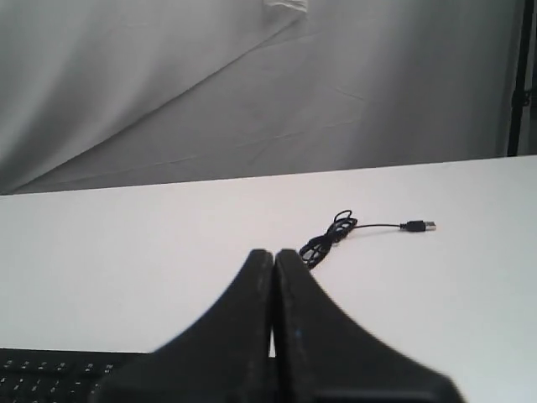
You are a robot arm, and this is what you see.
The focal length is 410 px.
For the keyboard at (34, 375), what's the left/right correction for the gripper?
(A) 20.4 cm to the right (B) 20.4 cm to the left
(B)
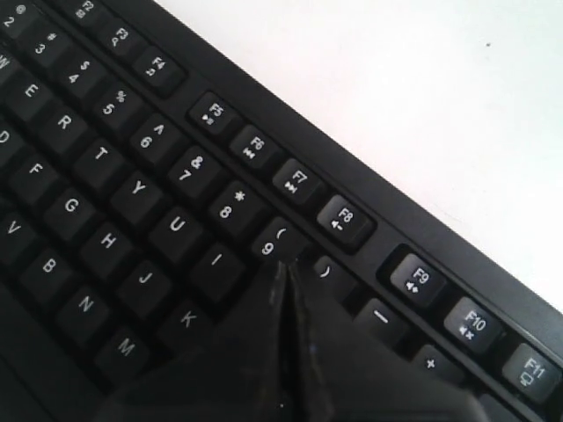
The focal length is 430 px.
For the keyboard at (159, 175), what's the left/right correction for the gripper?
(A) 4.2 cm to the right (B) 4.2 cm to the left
(B)
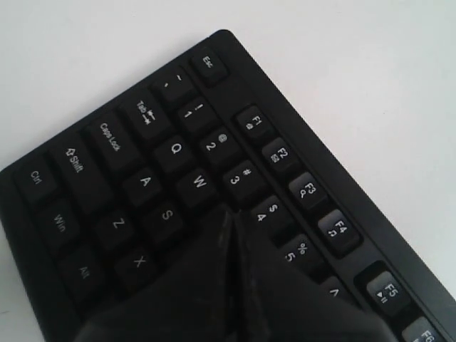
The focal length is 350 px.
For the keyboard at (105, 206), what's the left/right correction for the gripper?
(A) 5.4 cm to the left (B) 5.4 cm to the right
(A)
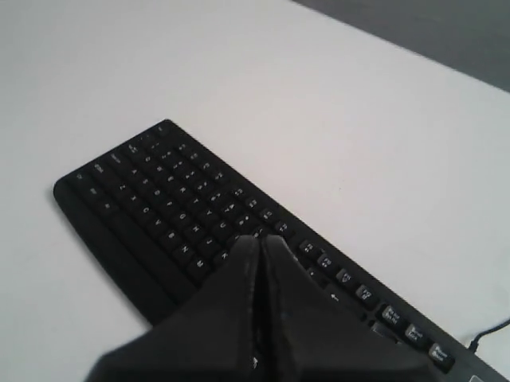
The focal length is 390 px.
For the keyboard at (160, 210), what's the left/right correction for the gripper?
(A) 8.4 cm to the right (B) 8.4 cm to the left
(B)
